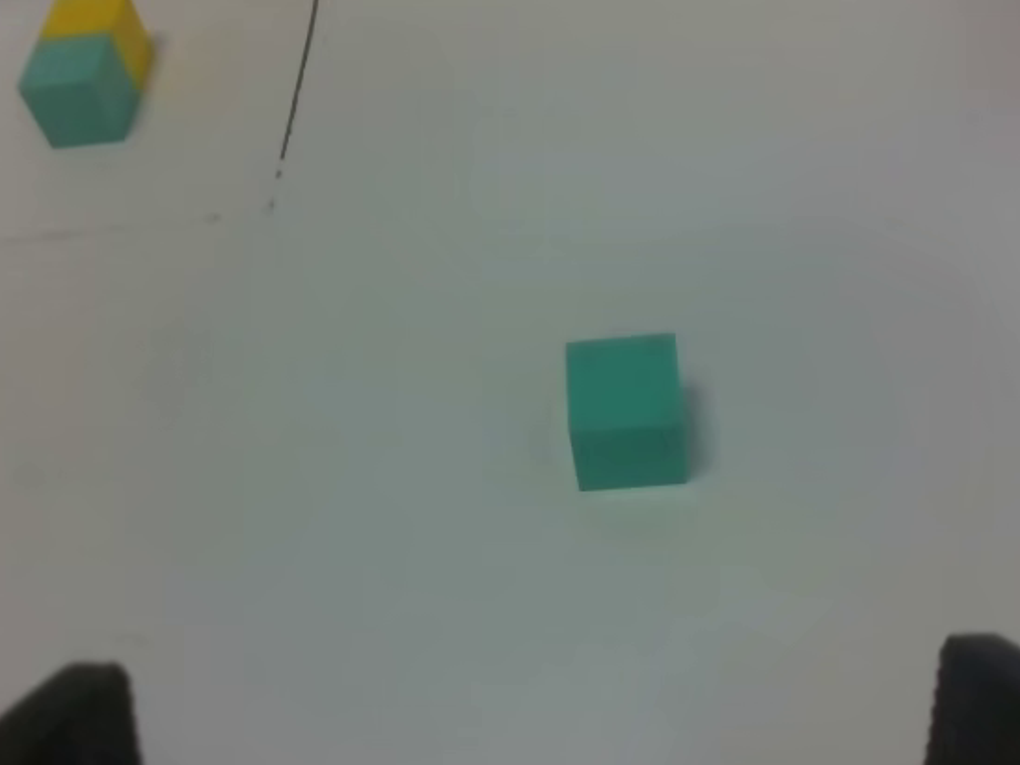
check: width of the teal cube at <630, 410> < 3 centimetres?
No

